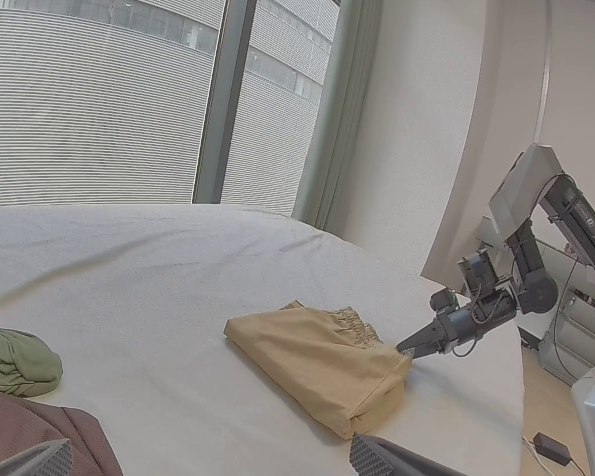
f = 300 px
How far away does the spot at 215,144 sit from the point where this was shot? [meters] Reply in plain English.
=> The scene depth at the spot at 215,144 is 1.53 meters.
Tell me the distance between the camera and the spot at 342,143. [meters] Reply in plain English.
=> Measured from the camera, the spot at 342,143 is 2.15 meters away.
What depth would a depth sensor at the camera report for the spot at 358,82? [meters] Reply in plain English.
=> The spot at 358,82 lies at roughly 2.07 meters from the camera.
Compared with the spot at 283,451, is the spot at 263,94 closer to the camera?
=> no
Which is closer to where the photo was taken from, the spot at 325,111 or the spot at 51,329? Reply in plain English.
=> Of the spot at 51,329 and the spot at 325,111, the one nearer the lens is the spot at 51,329.
If you stretched a string from the spot at 342,143 straight to the spot at 283,451, how long would it be? [meters] Reply in plain English.
=> The vector from the spot at 342,143 to the spot at 283,451 has a length of 2.09 meters.
Could you tell me how far apart the spot at 358,82 and the spot at 263,94 really are? [meters] Reply in plain English.
=> The straight-line distance between the spot at 358,82 and the spot at 263,94 is 0.78 meters.
Tell me how far it is between the spot at 215,144 and the spot at 325,111. [meters] Reply in plain English.
=> The spot at 215,144 and the spot at 325,111 sit about 0.83 meters from each other.
